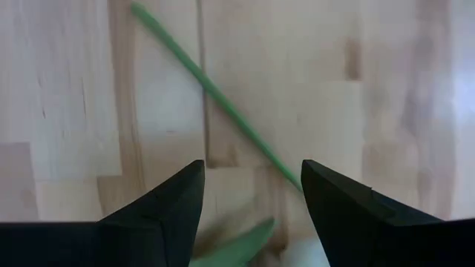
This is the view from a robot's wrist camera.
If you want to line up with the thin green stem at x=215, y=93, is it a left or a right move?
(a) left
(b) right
a
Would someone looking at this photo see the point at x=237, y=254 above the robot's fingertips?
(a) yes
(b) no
b
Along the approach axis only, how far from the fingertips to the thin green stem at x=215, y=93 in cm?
3 centimetres.
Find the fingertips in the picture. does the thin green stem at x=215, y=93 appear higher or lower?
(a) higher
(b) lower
a
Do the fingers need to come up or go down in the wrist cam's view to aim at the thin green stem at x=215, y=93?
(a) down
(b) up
b
